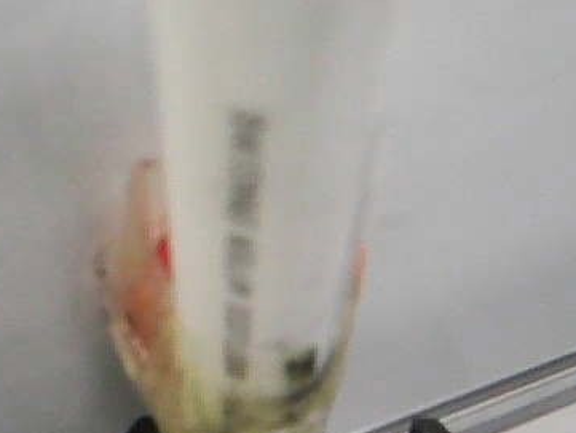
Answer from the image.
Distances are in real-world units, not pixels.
The estimated distance from point <98, 0> to point <374, 42> is 40 mm.
How much farther point <390, 368> is than point <98, 0> from the camera: 90 mm.
The depth at point <535, 61> is 129 mm.
